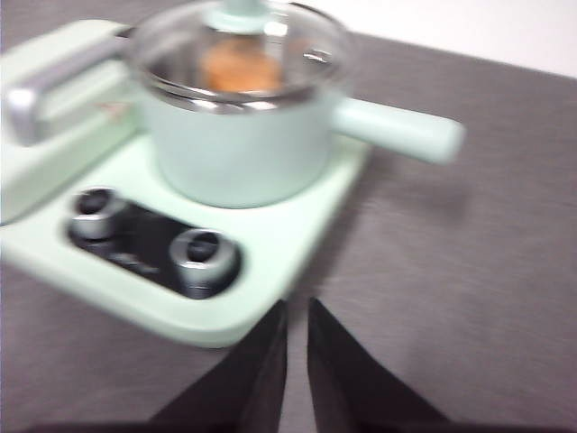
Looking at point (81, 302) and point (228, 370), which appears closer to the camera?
point (228, 370)

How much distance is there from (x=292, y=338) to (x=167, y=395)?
8.8 cm

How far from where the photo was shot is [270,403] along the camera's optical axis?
90mm

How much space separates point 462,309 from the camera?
30.9 centimetres

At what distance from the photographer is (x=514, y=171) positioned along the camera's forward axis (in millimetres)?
431

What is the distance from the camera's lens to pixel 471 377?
27.2 centimetres

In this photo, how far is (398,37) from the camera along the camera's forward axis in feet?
2.138

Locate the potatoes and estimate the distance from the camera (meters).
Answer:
(241, 69), 0.275 meters

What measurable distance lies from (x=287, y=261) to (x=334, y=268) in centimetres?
7.6

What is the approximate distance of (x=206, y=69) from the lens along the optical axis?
29.1cm

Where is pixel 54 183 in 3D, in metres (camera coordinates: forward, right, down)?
(0.295, -0.174, -0.023)

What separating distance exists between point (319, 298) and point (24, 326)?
21.1cm

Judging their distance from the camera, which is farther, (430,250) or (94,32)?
(94,32)

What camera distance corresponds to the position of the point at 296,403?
257 mm

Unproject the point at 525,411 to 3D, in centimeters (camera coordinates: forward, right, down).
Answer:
(25.8, 14.5, 12.4)

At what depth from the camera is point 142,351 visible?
0.910ft

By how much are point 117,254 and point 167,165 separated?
0.239ft

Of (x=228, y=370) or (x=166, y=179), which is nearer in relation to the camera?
(x=228, y=370)
